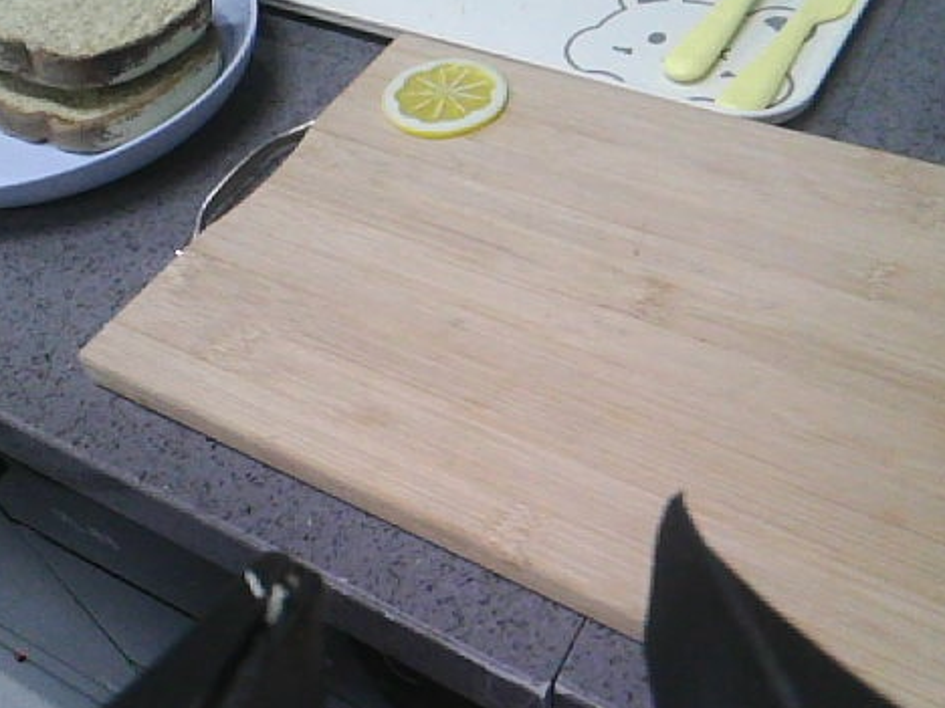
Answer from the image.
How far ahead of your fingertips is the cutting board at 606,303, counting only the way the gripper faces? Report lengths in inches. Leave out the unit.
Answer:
10.3
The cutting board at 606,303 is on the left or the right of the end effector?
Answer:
right
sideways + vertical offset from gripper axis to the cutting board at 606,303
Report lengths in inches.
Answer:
2.0 right and 1.8 down
